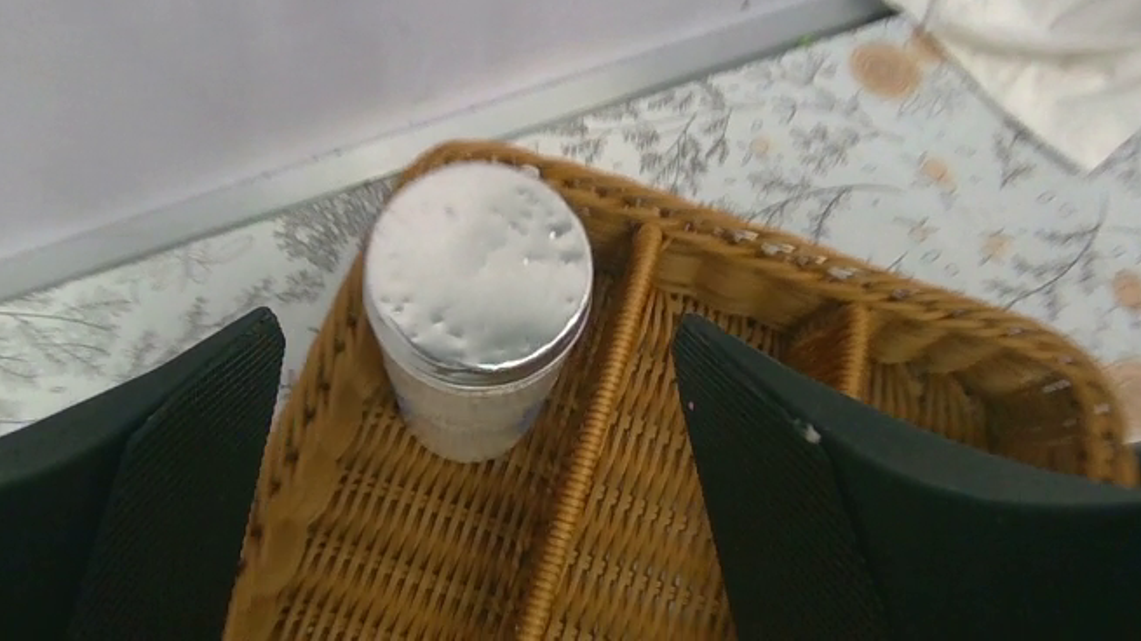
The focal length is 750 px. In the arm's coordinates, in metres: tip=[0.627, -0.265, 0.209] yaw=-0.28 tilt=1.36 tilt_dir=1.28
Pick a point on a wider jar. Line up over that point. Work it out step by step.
Wider jar: pixel (479, 274)
Spot straight below the gripper: (474, 376)
Error right in the picture ≈ 0.001 m
Error up in the picture ≈ 0.023 m
Picture right, in the arm's axes = (cos(yaw), sin(yaw)) = (cos(-0.28), sin(-0.28)) = (0.961, -0.276)
Picture up, in the arm's axes = (-sin(yaw), cos(yaw)) = (0.276, 0.961)
Move = error right × picture right + error up × picture up = 0.001 × (0.961, -0.276) + 0.023 × (0.276, 0.961) = (0.007, 0.022) m
Target = tip + move = (0.627, -0.265) + (0.007, 0.022) = (0.634, -0.243) m
Distance to move = √(0.007² + 0.022²) = 0.023 m
Lined up before the move (within 0.02 m)? 0.023 ≥ 0.02, so no
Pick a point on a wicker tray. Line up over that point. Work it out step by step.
Wicker tray: pixel (546, 544)
Spot straight below the gripper: (474, 376)
Error right in the picture ≈ 0.029 m
Error up in the picture ≈ -0.028 m
Picture right, in the arm's axes = (cos(yaw), sin(yaw)) = (cos(-0.28), sin(-0.28)) = (0.961, -0.276)
Picture up, in the arm's axes = (-sin(yaw), cos(yaw)) = (0.276, 0.961)
Move = error right × picture right + error up × picture up = 0.029 × (0.961, -0.276) + (-0.028) × (0.276, 0.961) = (0.020, -0.035) m
Target = tip + move = (0.627, -0.265) + (0.020, -0.035) = (0.647, -0.300) m
Distance to move = √(0.020² + (-0.035)²) = 0.040 m
Lined up before the move (within 0.02 m)? 0.040 ≥ 0.02, so no
